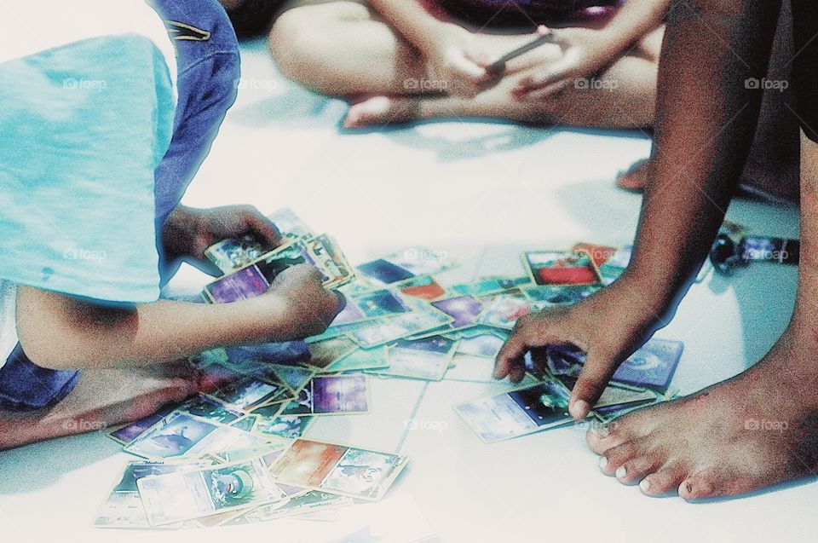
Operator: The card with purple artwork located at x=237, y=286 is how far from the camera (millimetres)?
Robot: 890 mm, roughly.
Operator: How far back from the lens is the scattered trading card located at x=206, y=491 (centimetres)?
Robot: Its depth is about 74 cm.
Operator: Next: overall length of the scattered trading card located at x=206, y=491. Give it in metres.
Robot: Around 0.08 m long.
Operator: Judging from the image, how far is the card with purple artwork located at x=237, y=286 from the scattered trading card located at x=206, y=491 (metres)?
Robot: Around 0.19 m, point to point.
